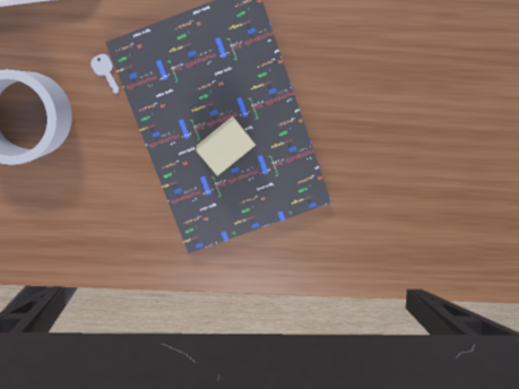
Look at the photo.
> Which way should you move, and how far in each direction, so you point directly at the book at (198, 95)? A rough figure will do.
Move 17 millimetres to the left and 63 millimetres up.
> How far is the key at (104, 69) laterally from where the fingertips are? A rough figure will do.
Looks like 118 millimetres to the left.
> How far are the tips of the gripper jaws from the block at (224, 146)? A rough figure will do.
Around 289 millimetres to the block at (224, 146).
